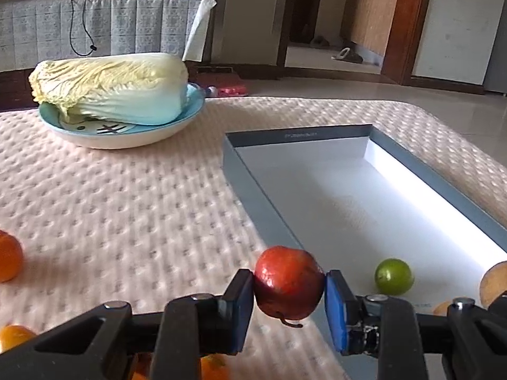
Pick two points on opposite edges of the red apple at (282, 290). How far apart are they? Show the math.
Real span ≈ 3.0 cm
Endpoints: (270, 317), (303, 250)
Span in pixels = √((303 - 270)² + (317 - 250)²) = 75 px
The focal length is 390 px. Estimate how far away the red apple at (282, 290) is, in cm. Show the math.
Depth = focal length × real span / span in pixels = 390 × 3.0 / 75 = 15.6 cm
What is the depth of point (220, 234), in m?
0.305
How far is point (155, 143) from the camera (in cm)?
41.6
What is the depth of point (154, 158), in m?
0.391
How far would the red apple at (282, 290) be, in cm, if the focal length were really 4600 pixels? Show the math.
Depth = focal length × real span / span in pixels = 4600 × 3.0 / 75 = 184.0 cm
